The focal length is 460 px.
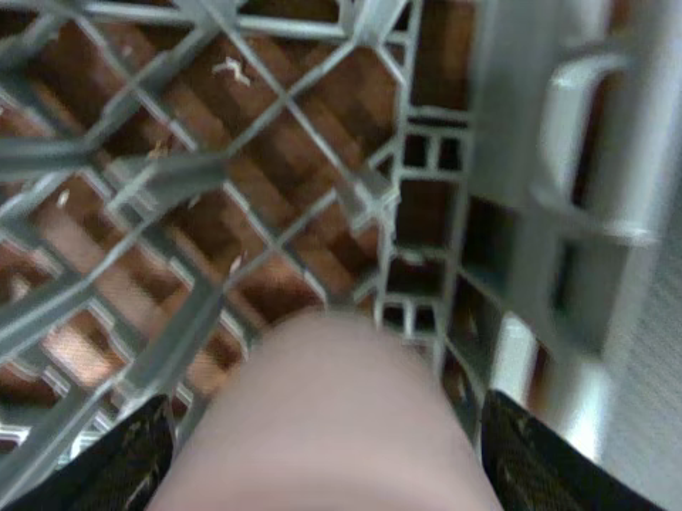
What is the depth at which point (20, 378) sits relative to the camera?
204 mm

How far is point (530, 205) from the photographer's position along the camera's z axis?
0.435ft

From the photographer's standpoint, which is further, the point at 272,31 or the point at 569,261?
the point at 272,31

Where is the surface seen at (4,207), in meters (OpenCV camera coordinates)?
(-0.127, -0.018, 0.170)

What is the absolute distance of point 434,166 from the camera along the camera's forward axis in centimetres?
17.7

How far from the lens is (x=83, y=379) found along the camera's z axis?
203 mm

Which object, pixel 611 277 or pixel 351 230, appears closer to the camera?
pixel 611 277

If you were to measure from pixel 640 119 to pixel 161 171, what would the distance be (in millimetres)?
104

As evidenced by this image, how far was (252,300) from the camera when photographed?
0.201m

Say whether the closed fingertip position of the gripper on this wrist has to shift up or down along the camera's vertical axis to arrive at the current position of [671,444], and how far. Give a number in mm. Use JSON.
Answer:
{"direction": "down", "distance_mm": 60}

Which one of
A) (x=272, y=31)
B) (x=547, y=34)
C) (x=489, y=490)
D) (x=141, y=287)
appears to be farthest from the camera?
(x=141, y=287)

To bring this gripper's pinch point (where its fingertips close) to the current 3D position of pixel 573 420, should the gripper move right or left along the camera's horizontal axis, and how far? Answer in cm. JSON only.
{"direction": "right", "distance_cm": 5.8}

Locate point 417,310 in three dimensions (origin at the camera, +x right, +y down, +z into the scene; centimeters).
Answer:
(3.2, 2.3, 19.7)

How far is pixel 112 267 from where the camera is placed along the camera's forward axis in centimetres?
19.1

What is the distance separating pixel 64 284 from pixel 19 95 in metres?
0.071

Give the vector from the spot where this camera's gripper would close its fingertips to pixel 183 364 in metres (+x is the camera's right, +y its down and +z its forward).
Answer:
(-0.043, -0.002, 0.038)

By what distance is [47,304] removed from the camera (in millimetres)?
157

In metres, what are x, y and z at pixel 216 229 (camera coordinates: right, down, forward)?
(-0.052, -0.011, 0.190)

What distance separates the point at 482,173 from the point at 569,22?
0.174 feet

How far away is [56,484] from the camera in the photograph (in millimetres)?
60

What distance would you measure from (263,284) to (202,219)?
0.123 ft

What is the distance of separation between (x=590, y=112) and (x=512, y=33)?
64 millimetres

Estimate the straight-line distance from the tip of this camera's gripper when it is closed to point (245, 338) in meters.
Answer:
0.107

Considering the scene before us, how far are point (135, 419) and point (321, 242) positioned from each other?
0.125 metres

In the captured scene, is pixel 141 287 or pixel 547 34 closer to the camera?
pixel 547 34

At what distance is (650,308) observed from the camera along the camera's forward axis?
21.0cm

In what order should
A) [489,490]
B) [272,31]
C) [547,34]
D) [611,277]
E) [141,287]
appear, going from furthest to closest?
[141,287], [272,31], [547,34], [611,277], [489,490]
